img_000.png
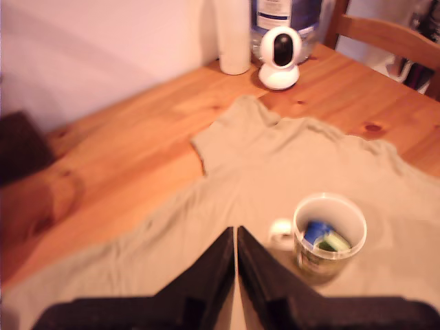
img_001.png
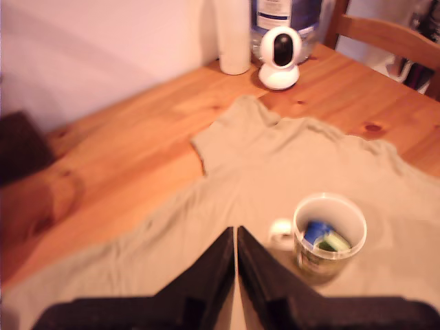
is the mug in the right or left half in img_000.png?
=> right
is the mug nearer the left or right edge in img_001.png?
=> right
